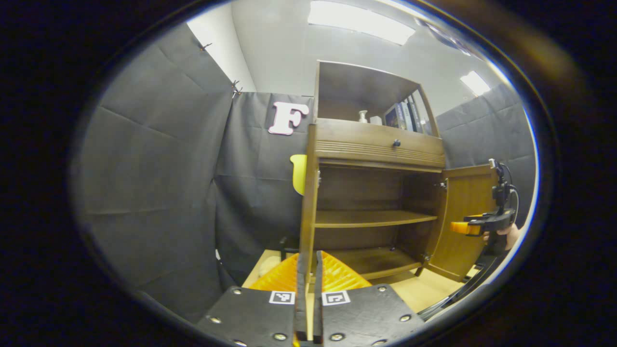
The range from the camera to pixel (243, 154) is 40 cm.
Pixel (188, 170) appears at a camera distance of 36 cm.
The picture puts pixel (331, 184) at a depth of 39 cm.
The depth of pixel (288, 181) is 39 cm.
